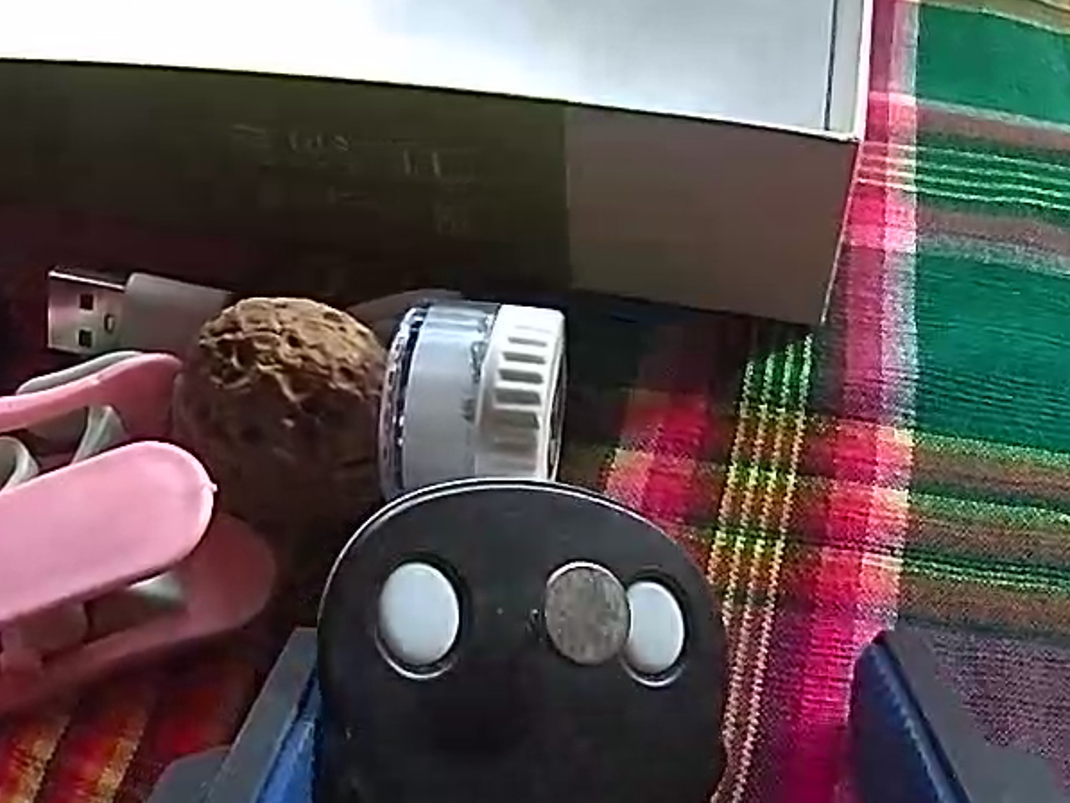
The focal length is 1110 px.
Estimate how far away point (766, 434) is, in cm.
14.8
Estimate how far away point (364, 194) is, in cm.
15.5
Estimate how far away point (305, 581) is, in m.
0.14
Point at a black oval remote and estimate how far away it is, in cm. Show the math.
Location: (526, 701)
Edge pixels: (319, 677), (726, 677)
Size in the image = 726 - 319 = 407 px
Actual size: about 4.2 cm
Depth = focal length * actual size / size in the image = 1110 * 4.2 / 407 = 11.5 cm
